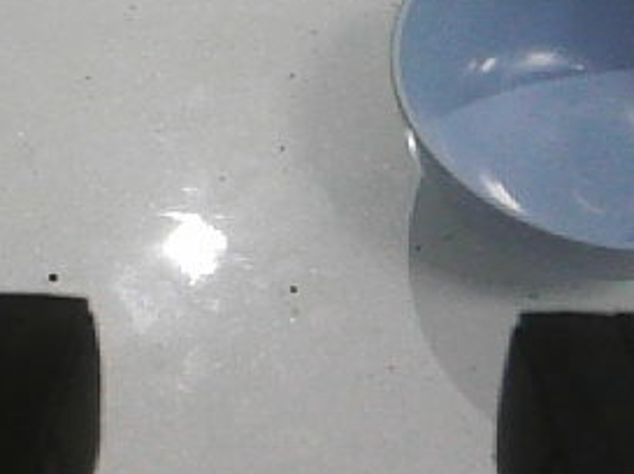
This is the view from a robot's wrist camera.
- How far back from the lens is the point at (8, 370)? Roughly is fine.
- Around 10 centimetres.
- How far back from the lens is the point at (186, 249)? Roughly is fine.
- Around 38 centimetres.
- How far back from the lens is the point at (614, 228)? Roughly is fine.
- Around 38 centimetres.
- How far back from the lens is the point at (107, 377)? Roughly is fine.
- Around 35 centimetres.
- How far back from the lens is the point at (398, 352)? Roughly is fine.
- Around 36 centimetres.
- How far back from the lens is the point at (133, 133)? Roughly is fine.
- Around 40 centimetres.
